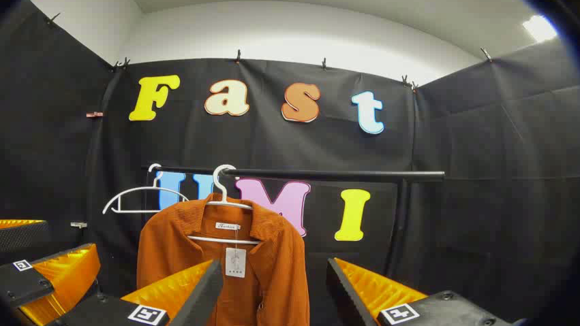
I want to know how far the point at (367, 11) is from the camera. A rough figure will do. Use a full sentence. The point at (367, 11) is at a depth of 1.7 meters.
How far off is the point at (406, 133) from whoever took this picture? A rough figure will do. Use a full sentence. Relative to the camera, the point at (406, 133) sits at a depth of 1.1 meters.
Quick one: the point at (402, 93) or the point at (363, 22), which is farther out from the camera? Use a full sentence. Of the point at (363, 22) and the point at (402, 93), the camera is farther from the point at (363, 22).
